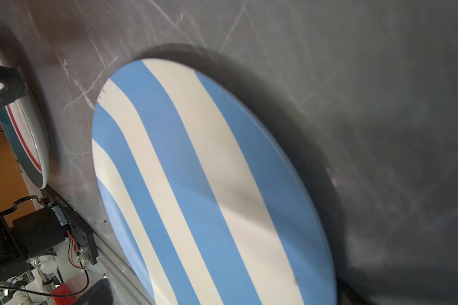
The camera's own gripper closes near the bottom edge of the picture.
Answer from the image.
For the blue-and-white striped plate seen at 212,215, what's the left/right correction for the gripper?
0.5 centimetres left

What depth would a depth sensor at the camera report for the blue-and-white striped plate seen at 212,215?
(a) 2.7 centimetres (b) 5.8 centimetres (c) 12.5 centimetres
(c)

